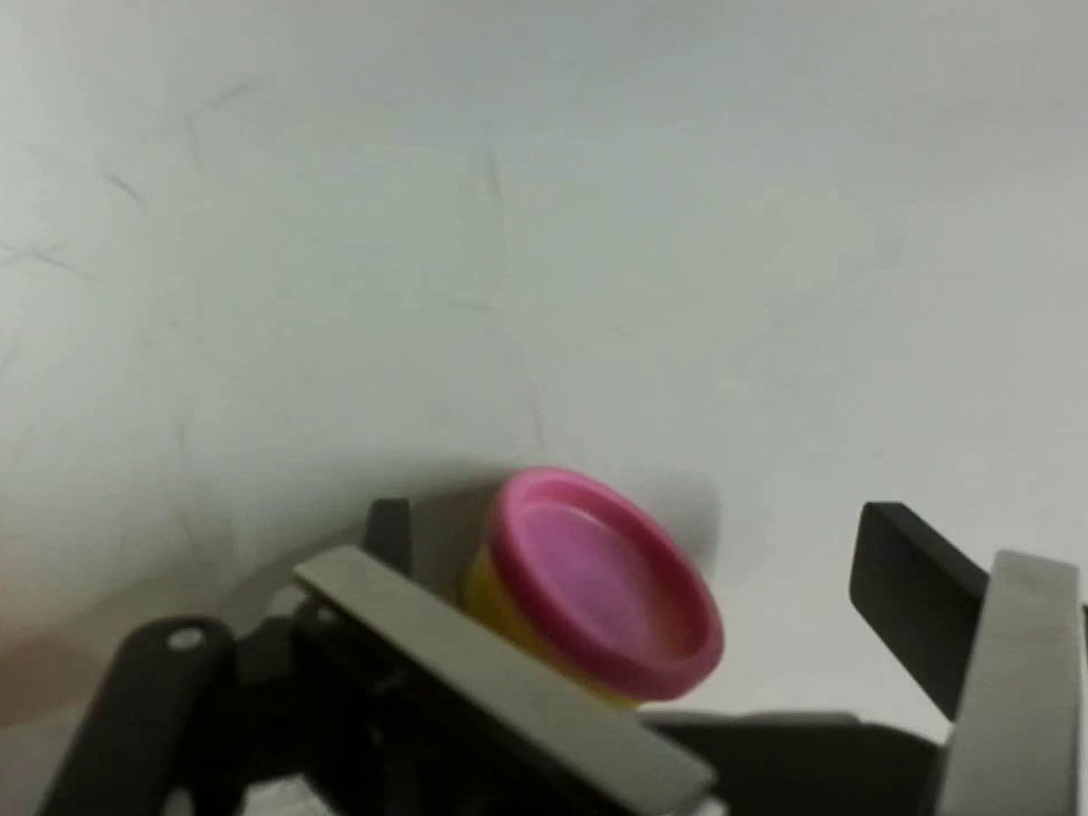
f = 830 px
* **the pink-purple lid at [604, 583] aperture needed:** 5.4 cm
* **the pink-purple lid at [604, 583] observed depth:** 17.0 cm
